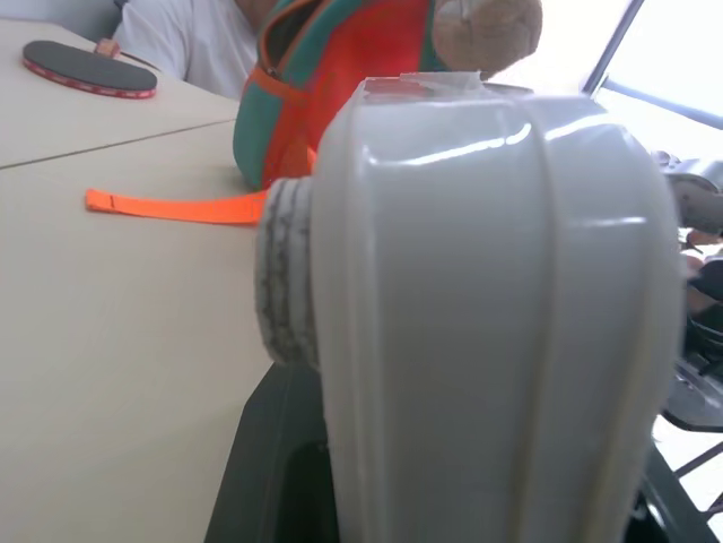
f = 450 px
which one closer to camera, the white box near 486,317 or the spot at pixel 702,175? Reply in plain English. Between the white box near 486,317 and the spot at pixel 702,175, the lens is nearest to the white box near 486,317.
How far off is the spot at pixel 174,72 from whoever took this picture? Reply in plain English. The camera depth at the spot at pixel 174,72 is 80 cm.
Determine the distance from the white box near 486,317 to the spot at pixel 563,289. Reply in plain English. The white box near 486,317 and the spot at pixel 563,289 are 1 cm apart.
